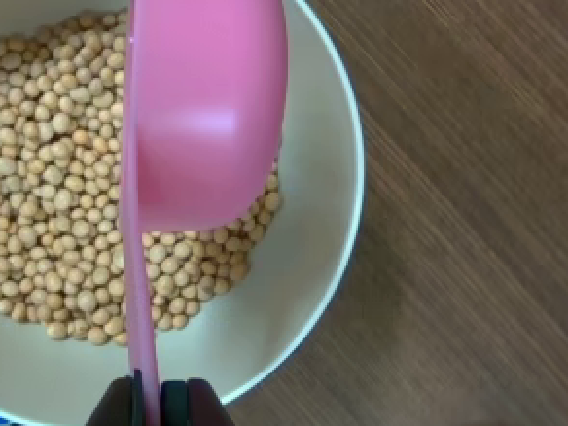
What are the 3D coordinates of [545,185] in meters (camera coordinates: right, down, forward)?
(0.119, -0.013, 0.321)

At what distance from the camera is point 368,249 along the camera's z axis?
1.013 ft

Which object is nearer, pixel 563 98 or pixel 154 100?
pixel 154 100

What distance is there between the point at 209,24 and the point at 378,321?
219 millimetres

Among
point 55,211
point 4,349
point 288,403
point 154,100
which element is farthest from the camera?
point 288,403

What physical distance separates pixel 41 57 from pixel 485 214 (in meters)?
0.21

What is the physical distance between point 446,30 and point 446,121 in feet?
0.14

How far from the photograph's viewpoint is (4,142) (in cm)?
22.4

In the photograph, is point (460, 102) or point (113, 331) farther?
point (460, 102)

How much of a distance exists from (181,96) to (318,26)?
3.70 inches

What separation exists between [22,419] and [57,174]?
0.09 meters

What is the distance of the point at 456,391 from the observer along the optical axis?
31.6 centimetres

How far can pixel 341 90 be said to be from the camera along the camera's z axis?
200 millimetres

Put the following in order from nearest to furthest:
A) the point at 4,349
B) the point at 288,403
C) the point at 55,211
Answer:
the point at 4,349, the point at 55,211, the point at 288,403

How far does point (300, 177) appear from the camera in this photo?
23.9 centimetres

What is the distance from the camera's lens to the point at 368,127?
308mm

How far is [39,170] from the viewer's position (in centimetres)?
22.9

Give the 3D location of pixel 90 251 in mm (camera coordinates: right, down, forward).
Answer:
(-75, 15, 237)

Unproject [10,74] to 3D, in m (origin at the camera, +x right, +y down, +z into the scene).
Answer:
(-0.105, -0.053, 0.226)

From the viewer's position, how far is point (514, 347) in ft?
1.05

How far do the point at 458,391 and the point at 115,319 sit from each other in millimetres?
168

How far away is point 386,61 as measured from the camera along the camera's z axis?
309mm

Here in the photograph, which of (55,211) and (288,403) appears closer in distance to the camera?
(55,211)
